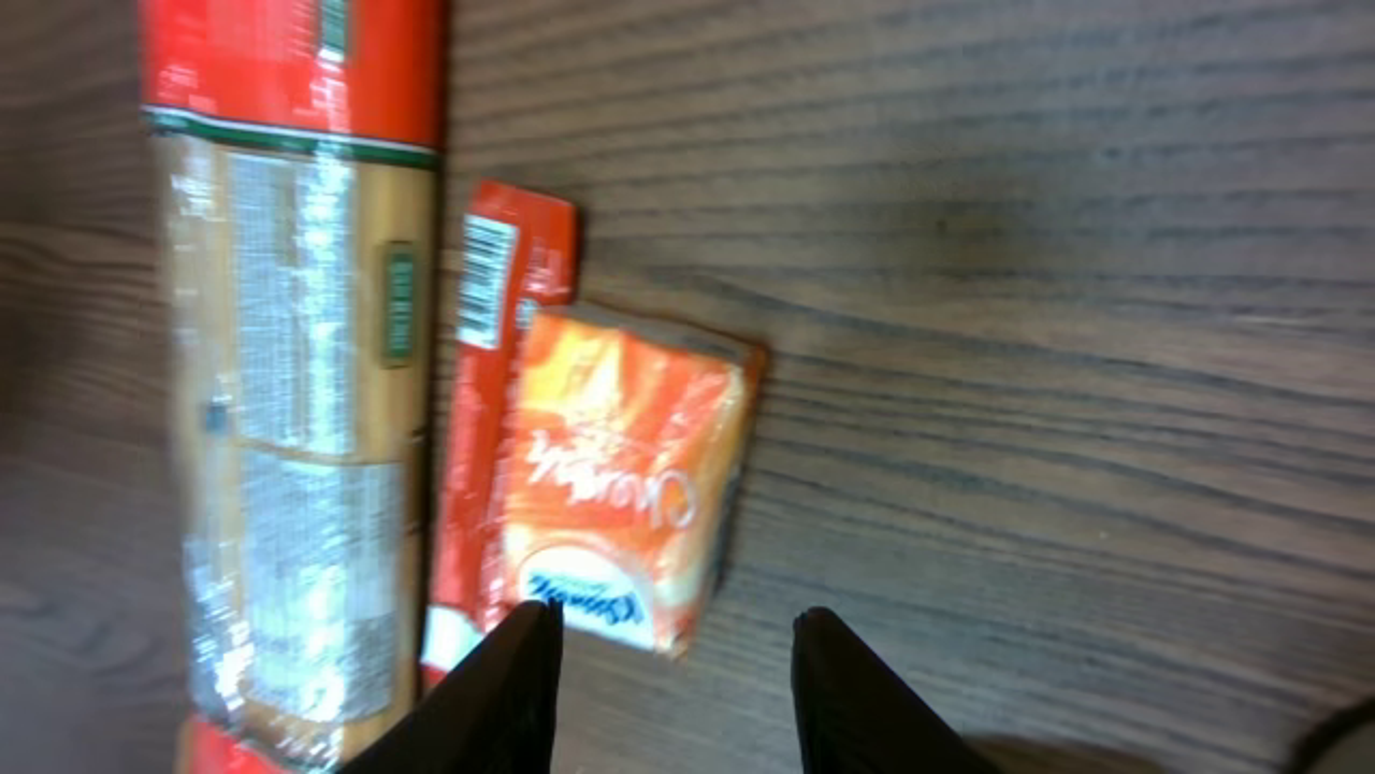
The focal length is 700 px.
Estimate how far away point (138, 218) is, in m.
0.237
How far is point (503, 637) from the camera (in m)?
0.080
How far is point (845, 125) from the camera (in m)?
0.151
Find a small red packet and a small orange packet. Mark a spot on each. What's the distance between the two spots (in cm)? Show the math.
Small red packet: at (518, 224), depth ≈ 17.4 cm
Small orange packet: at (637, 388), depth ≈ 15.1 cm
Gap across the image ≈ 5.1 cm
Depth gap = 17.4 - 15.1 = 2.3 cm
Straight-line distance = sqrt(gap across the image^2 + depth gap^2) = sqrt(5.1^2 + 2.3^2) = 5.6 cm
